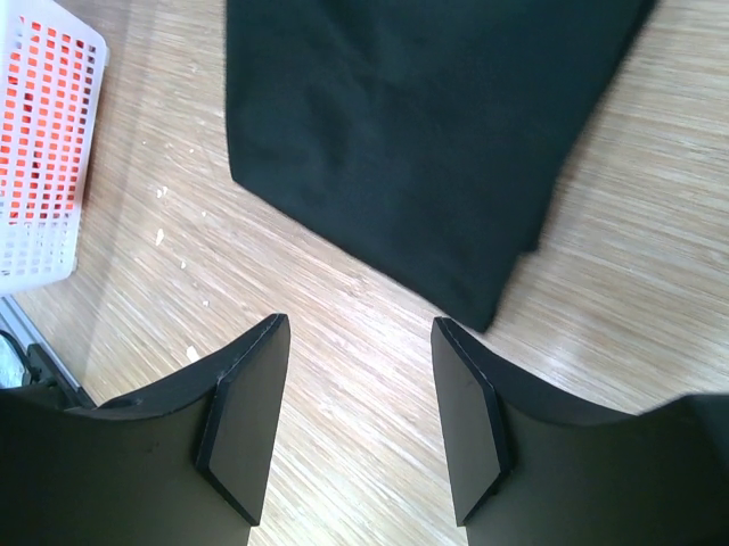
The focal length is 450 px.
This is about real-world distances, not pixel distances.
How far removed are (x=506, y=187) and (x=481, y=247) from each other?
0.109 feet

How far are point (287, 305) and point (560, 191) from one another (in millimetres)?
198

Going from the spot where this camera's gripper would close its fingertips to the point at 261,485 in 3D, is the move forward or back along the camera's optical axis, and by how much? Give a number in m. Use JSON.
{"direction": "back", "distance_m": 0.036}

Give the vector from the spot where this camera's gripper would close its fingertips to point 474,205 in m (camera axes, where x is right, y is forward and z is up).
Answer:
(0.061, 0.089, 0.054)

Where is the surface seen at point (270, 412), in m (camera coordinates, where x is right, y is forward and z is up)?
(-0.026, 0.122, -0.038)

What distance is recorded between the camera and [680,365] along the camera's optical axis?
7.57 inches

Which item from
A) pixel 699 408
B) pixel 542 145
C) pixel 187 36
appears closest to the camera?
pixel 699 408

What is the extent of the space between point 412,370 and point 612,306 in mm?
114

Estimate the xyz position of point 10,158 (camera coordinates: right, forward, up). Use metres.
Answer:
(-0.335, 0.416, 0.107)

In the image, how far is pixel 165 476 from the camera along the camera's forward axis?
0.202 ft

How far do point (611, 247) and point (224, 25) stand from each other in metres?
0.338

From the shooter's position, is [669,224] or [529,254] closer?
[669,224]

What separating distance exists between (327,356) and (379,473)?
0.270 feet

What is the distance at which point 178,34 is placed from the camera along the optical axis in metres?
0.404

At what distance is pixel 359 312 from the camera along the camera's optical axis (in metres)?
0.290

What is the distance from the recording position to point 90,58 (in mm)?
452

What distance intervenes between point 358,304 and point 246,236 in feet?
0.390

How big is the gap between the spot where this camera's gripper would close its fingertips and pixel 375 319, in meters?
0.135

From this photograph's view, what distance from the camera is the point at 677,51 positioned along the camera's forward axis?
19.2 centimetres

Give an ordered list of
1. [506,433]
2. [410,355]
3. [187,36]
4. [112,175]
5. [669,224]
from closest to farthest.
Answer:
[506,433]
[669,224]
[410,355]
[187,36]
[112,175]

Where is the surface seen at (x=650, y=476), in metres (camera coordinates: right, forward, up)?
(0.026, 0.040, -0.019)

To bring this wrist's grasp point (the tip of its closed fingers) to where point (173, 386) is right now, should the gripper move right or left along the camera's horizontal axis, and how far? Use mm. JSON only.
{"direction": "left", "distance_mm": 34}

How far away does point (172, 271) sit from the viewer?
41.1cm

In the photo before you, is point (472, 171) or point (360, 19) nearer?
point (472, 171)

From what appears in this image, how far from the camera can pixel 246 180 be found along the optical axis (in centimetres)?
35.0

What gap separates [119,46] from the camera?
46.5 cm

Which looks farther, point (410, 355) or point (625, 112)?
point (410, 355)
